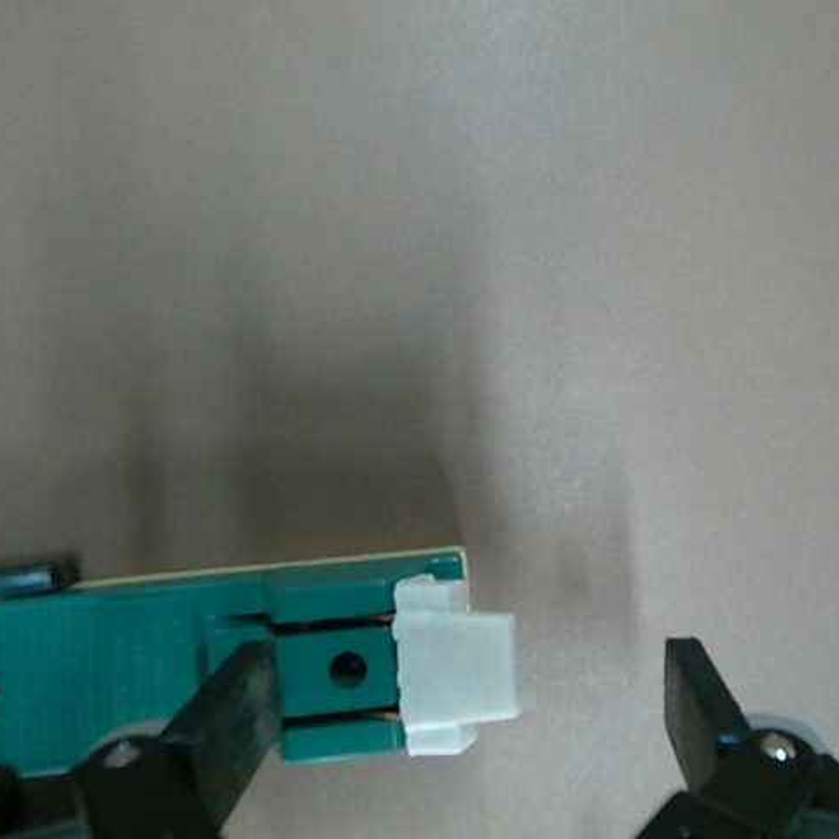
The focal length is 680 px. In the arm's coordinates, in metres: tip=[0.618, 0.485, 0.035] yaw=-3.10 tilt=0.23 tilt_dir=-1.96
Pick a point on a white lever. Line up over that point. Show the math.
White lever: at (455, 672)
Spot straight below the gripper: (468, 668)
Error right in the image ≈ -0.003 m
Error up in the image ≈ 0.002 m
Image right, in the arm's axes = (cos(yaw), sin(yaw)) = (cos(-3.10), sin(-3.10)) = (-0.999, -0.042)
Image up, in the arm's axes = (-sin(yaw), cos(yaw)) = (0.042, -0.999)
Move = error right · image right + error up · image up = -0.003 · (-0.999, -0.042) + 0.002 · (0.042, -0.999) = (0.003, -0.002) m
New position = tip + move = (0.618, 0.485) + (0.003, -0.002) = (0.621, 0.483) m
Length of the move = √(0.003² + (-0.002)²) = 0.004 m
Lined up already (within 0.02 m)? 0.004 < 0.02, so yes
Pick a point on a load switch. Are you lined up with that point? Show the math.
Load switch: at (161, 647)
Spot straight below the gripper: (468, 668)
Error right in the image ≈ -0.077 m
Error up in the image ≈ 0.004 m
Image right, in the arm's axes = (cos(yaw), sin(yaw)) = (cos(-3.10), sin(-3.10)) = (-0.999, -0.042)
Image up, in the arm's axes = (-sin(yaw), cos(yaw)) = (0.042, -0.999)
Move = error right · image right + error up · image up = -0.077 · (-0.999, -0.042) + 0.004 · (0.042, -0.999) = (0.077, -0.001) m
New position = tip + move = (0.618, 0.485) + (0.077, -0.001) = (0.695, 0.484) m
Length of the move = √(0.077² + (-0.001)²) = 0.077 m
Lined up (within 0.02 m)? 0.077 ≥ 0.02, so no
